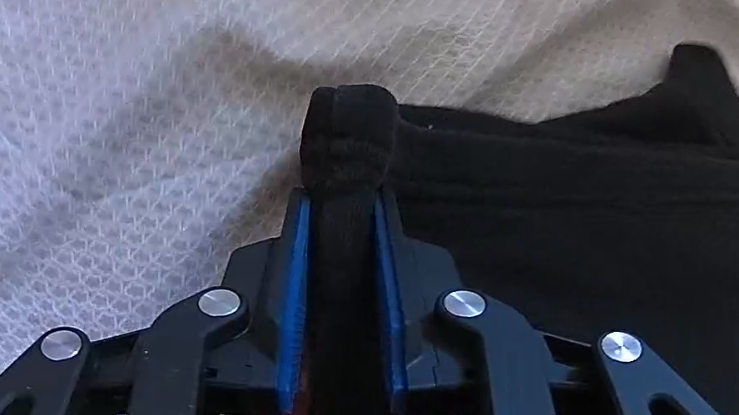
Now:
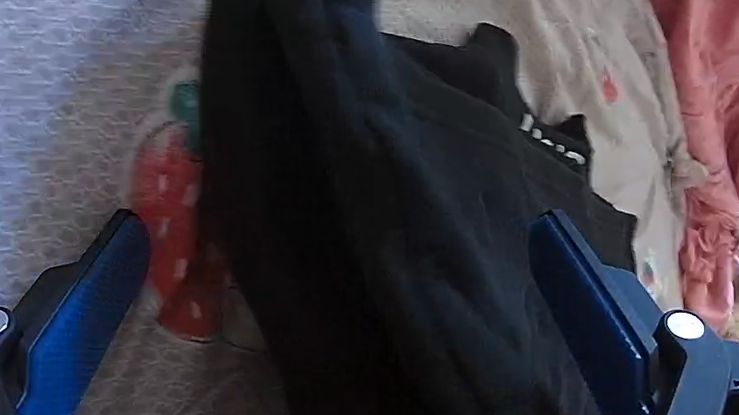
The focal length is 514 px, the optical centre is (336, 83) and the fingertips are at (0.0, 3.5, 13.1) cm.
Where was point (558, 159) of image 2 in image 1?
out of view
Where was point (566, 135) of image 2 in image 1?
out of view
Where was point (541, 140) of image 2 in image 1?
out of view
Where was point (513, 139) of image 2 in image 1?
[729, 177]
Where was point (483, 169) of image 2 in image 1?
[672, 244]
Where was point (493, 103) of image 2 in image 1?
[708, 139]
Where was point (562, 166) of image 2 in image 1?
out of view
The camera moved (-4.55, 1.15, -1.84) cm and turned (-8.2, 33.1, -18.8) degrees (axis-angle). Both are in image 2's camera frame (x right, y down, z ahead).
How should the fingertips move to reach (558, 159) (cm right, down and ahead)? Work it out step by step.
Match in image 1: out of view, so can't triangulate
Depth ~ 26.4 cm
Right of the camera ~ 12.3 cm
Down from the camera ~ 4.2 cm
Offset = (right, down, depth) - fingertips = (12.3, 4.2, 26.4) - (0.0, 3.5, 13.1) = (12.3, 0.7, 13.3) cm
Would closing now pinch that exact spot? no
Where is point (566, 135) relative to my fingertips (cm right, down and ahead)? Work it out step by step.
Match in image 1: out of view, so can't triangulate
Depth ~ 30.2 cm
Right of the camera ~ 14.6 cm
Down from the camera ~ 3.3 cm
Offset = (right, down, depth) - fingertips = (14.6, 3.3, 30.2) - (0.0, 3.5, 13.1) = (14.6, -0.2, 17.1) cm
Would closing now pinch that exact spot? no
